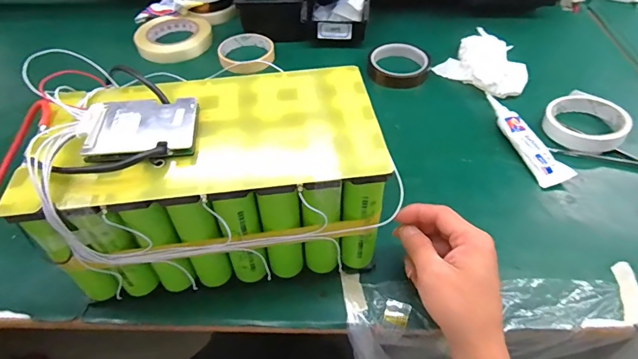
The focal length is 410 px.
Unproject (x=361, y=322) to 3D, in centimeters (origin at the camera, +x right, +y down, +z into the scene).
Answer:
(3.7, 12.8, 37.3)

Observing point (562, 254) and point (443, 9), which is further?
point (443, 9)

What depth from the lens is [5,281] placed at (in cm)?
41.3

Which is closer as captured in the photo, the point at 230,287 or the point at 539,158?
the point at 230,287

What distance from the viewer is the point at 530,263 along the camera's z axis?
405 mm

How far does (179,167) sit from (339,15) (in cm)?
46.4

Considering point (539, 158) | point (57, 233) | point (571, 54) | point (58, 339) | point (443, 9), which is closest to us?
point (57, 233)

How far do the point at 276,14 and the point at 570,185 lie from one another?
1.776ft

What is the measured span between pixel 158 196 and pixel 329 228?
13.5 centimetres

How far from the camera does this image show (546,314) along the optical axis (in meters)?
0.367

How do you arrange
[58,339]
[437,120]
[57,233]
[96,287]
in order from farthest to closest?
1. [58,339]
2. [437,120]
3. [96,287]
4. [57,233]

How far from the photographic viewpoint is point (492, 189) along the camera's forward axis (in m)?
0.473

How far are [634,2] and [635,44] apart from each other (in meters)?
0.141

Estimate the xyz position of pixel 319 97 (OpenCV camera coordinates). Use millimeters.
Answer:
(0, -72, 357)

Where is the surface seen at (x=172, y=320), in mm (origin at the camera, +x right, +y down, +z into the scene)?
(-135, 130, 380)

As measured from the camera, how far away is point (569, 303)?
374 mm

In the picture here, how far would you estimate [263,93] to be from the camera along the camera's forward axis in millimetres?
363

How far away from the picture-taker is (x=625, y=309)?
0.374 metres

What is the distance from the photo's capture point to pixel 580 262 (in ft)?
1.315

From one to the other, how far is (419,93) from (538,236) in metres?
0.263

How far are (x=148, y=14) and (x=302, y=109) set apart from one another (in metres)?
0.526

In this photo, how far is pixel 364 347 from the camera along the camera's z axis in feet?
1.231
